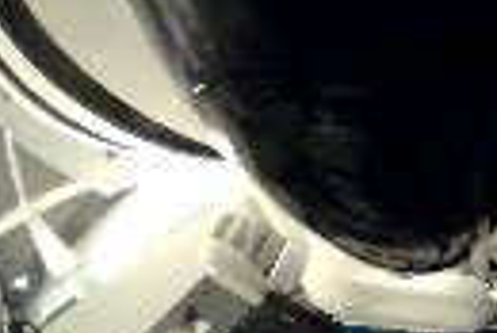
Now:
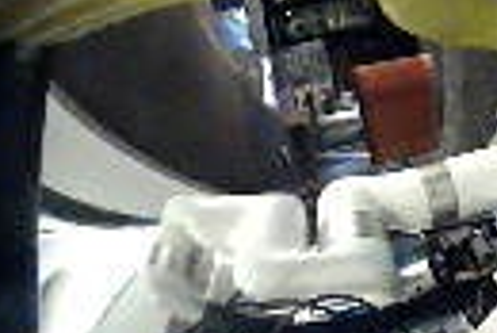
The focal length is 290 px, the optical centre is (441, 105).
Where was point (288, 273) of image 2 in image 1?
[367, 298]
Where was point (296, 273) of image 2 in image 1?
[376, 300]
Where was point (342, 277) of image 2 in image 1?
[429, 316]
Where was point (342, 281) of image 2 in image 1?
[427, 320]
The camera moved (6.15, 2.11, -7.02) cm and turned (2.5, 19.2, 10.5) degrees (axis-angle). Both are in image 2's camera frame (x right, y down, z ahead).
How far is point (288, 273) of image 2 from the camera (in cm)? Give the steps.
Match in image 1: (367, 298)
Lens distortion: too large to triangulate
Depth ~ 26.7 cm
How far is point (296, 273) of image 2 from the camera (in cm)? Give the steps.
Match in image 1: (376, 300)
Lens distortion: too large to triangulate
Depth ~ 26.9 cm
